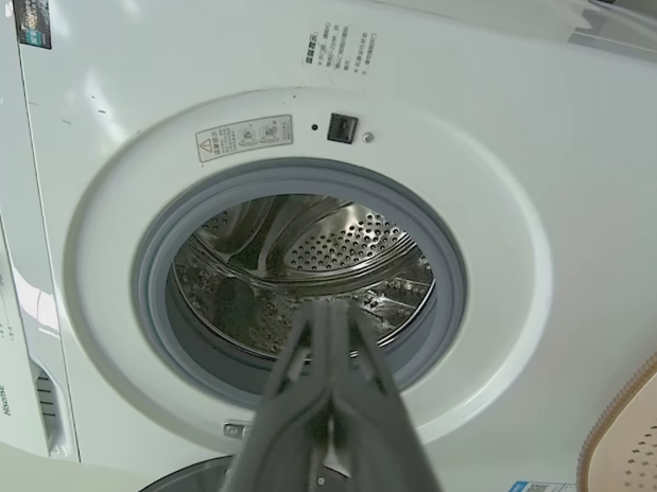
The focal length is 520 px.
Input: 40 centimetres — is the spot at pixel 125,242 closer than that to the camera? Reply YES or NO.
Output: NO
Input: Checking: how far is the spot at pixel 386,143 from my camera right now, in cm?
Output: Its depth is about 45.2 centimetres.
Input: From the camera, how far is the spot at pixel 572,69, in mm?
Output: Its depth is about 402 millimetres.
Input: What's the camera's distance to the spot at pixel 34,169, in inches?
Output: It's roughly 17.5 inches from the lens.
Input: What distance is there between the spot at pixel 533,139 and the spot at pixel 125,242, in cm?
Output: It's about 37.5 centimetres.
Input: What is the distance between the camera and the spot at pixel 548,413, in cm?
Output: 62.4 centimetres, roughly.
